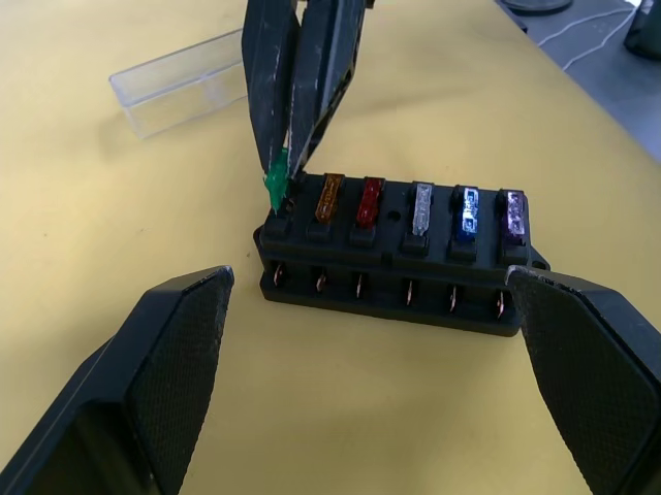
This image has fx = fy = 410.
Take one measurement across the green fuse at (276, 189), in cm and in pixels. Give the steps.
Real size ≈ 1.9 cm
Opposite edges: (276, 160), (277, 211)
Size in pixels = √((277 - 276)² + (211 - 160)²) = 51 px
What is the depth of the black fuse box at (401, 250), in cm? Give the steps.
Real size ≈ 4.9 cm
Opposite edges: (391, 318), (411, 184)
Size in pixels = √((411 - 391)² + (318 - 184)²) = 135 px
Depth = focal length × real size / size in pixels = 410 × 4.9 / 135 = 14.9 cm
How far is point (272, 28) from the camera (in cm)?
12.2
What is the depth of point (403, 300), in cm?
14.6
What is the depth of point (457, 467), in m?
0.117
